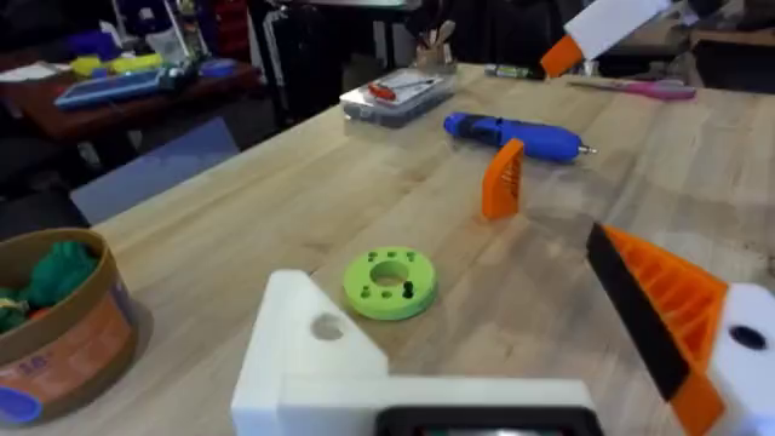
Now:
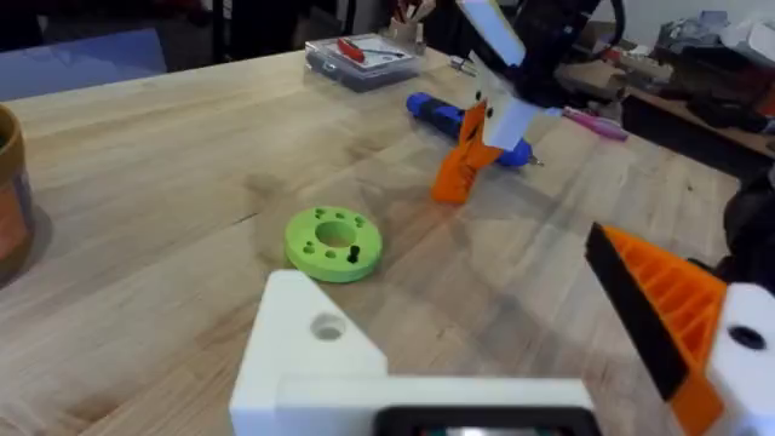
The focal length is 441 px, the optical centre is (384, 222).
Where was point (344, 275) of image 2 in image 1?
[402, 311]
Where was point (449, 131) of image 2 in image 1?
[492, 142]
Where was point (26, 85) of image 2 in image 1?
[131, 194]
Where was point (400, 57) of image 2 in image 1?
[430, 83]
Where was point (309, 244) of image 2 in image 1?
[365, 288]
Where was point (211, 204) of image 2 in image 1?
[277, 269]
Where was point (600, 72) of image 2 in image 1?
[656, 28]
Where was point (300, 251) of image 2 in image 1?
[358, 296]
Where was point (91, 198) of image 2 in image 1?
[179, 286]
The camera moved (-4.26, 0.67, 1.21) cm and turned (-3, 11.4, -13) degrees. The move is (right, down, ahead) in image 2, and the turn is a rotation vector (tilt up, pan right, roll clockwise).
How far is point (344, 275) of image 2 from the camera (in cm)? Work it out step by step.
Match in image 1: (402, 311)
Lens distortion: small
Corrected for the turn = (402, 311) rotated by (3, -11.4, 13) degrees = (296, 280)
Shift in x = 296 - 344 = -48 px
Pixels from centre = 296 - 384 = -88 px
Depth = (focal length × move right - pixels from centre × move ahead) / shift = (441 × (-4.26) - (-88) × 1.21) / (-48) = (-1878.66 - (-106.48)) / (-48) = -1772.18 / (-48) = 36.9 cm
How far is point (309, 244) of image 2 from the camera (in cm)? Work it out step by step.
Match in image 1: (365, 288)
Lens distortion: small
Corrected for the turn = (365, 288) rotated by (3, -11.4, 13) degrees = (264, 250)
Shift in x = 264 - 309 = -45 px
Pixels from centre = 264 - 384 = -120 px
Depth = (focal length × move right - pixels from centre × move ahead) / shift = (441 × (-4.26) - (-120) × 1.21) / (-45) = (-1878.66 - (-145.2)) / (-45) = -1733.46 / (-45) = 38.5 cm
